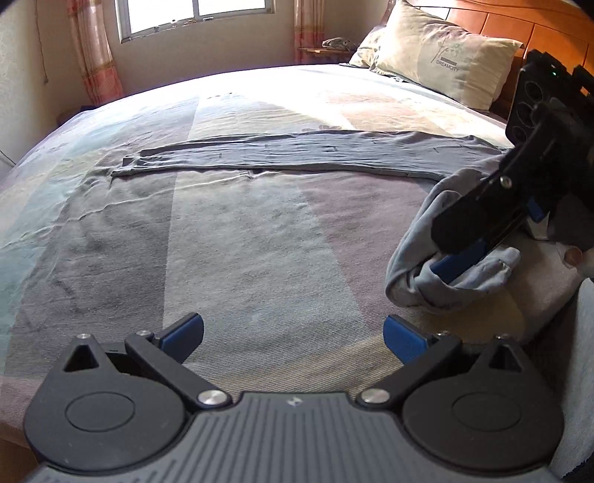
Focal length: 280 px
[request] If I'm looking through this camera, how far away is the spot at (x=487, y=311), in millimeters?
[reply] Looks like 221 millimeters.
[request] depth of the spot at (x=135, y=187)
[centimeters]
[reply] The depth is 38.9 centimeters.
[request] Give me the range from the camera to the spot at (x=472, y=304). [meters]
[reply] Close to 0.228 meters.
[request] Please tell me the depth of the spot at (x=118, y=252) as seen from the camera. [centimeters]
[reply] I'd estimate 28.6 centimeters.
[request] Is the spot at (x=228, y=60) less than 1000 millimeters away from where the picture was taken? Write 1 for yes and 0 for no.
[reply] 0
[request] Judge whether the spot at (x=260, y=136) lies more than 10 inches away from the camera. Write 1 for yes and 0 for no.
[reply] 1
